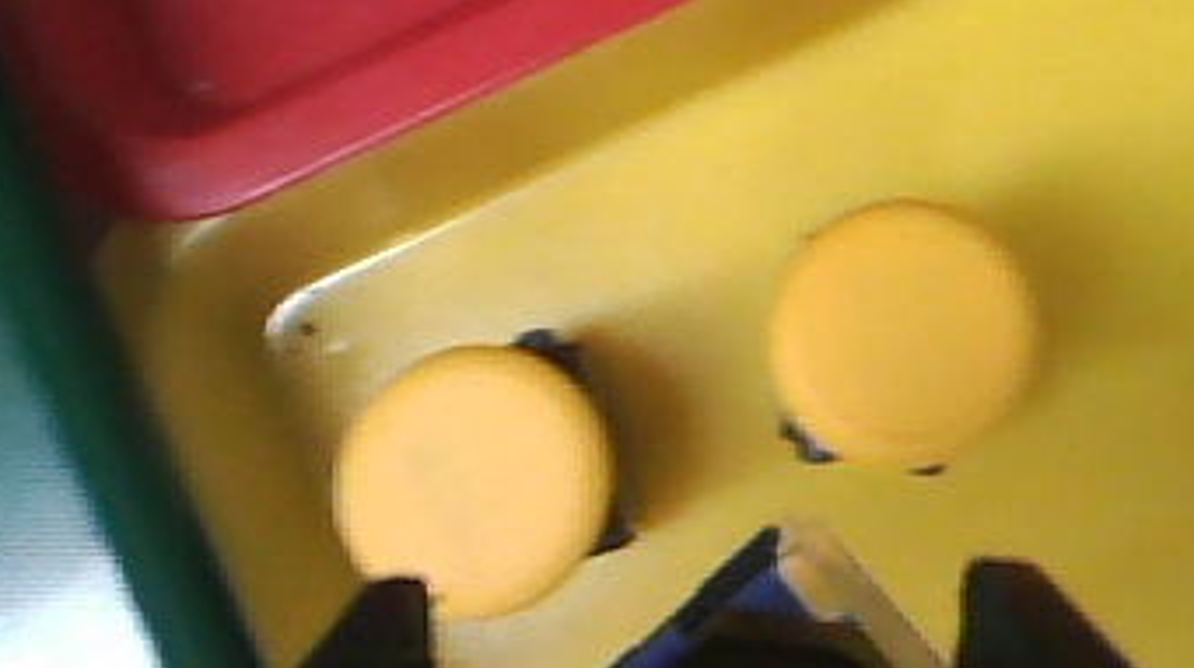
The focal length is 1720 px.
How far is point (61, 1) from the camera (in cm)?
30.1
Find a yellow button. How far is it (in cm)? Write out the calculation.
Position in the image: (901, 337)
Edges: (771, 315), (1035, 350)
Apparent size = √((1035 − 771)² + (350 − 315)²) = 266 px
Real size ≈ 3.7 cm
Depth = focal length × real size / apparent size = 1720 × 3.7 / 266 = 23.9 cm
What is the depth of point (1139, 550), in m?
0.309
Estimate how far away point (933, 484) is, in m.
0.311
